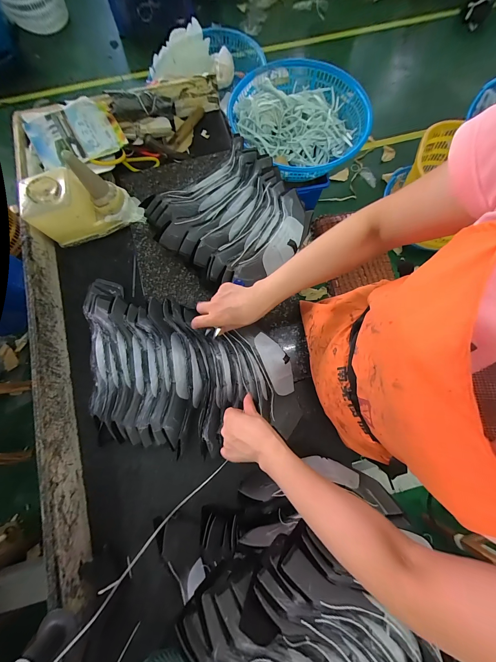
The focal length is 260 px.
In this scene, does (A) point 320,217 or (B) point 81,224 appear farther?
(A) point 320,217

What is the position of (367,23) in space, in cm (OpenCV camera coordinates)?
(75.6, -195.0, 164.3)

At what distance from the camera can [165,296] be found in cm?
60.9

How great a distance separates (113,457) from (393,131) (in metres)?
2.357

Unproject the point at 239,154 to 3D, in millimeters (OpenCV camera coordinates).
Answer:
(-19, -403, 589)

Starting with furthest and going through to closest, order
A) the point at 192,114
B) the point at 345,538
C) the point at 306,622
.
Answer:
the point at 192,114 → the point at 306,622 → the point at 345,538

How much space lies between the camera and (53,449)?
1.548ft

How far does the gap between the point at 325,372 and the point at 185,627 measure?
0.438 m

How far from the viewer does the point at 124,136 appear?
0.662 meters

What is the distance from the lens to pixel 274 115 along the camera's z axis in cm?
97.2

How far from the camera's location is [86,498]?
51.8cm

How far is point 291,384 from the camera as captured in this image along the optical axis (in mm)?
550

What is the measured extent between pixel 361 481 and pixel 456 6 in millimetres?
2509

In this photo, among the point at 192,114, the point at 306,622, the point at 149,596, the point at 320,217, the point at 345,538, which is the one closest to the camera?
the point at 345,538

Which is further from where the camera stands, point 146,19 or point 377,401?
point 146,19

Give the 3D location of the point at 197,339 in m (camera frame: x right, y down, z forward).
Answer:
(-0.103, 0.017, 0.526)

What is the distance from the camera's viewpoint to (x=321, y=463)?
0.490m

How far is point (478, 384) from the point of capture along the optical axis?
17.6 centimetres

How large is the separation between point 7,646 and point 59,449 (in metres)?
0.991

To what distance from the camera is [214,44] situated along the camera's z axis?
118.9 centimetres

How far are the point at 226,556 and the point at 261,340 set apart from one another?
1.293ft

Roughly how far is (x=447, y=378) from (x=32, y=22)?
2.887 meters
